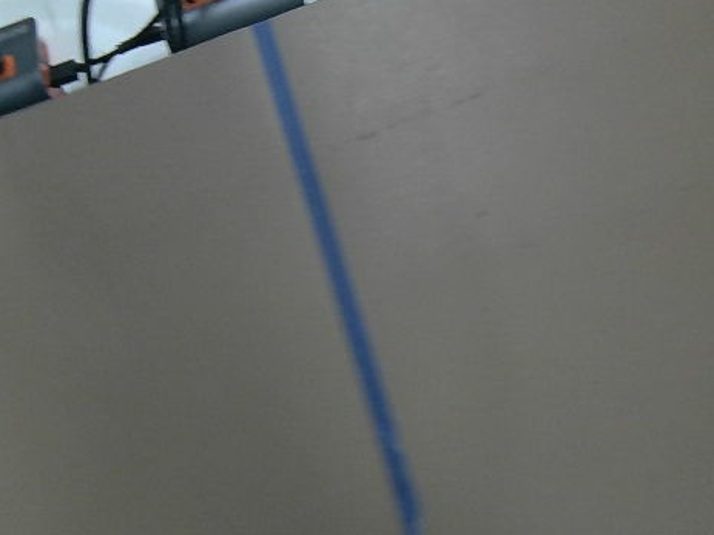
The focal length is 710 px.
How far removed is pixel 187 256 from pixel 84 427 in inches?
3.84

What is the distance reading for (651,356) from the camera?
33.5 cm

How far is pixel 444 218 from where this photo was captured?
13.96 inches

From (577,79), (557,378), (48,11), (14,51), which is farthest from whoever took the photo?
(48,11)

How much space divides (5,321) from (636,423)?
313 mm

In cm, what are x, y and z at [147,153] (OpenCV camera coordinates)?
(-10.8, -5.9, 37.1)

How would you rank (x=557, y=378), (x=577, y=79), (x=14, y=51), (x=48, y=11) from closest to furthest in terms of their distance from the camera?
(x=557, y=378), (x=577, y=79), (x=14, y=51), (x=48, y=11)

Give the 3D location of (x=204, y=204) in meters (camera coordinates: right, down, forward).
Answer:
(-0.078, -0.032, 0.365)

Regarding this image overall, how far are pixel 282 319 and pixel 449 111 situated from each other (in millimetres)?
135

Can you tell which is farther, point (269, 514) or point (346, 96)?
point (346, 96)

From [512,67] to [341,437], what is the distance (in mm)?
205

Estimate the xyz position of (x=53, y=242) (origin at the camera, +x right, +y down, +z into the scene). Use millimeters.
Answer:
(-155, -13, 367)

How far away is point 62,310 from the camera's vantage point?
1.187ft

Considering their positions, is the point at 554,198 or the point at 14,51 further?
the point at 14,51

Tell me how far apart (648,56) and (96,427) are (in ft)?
1.097

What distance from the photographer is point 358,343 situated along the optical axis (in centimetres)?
34.9

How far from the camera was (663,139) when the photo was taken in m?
0.355

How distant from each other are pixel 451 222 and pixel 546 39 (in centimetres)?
10.9

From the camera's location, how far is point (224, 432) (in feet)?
1.142

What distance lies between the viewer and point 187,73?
37.6 centimetres

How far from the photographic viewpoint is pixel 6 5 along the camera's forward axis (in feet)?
1.475

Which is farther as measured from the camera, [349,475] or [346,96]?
[346,96]

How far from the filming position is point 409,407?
0.341 m
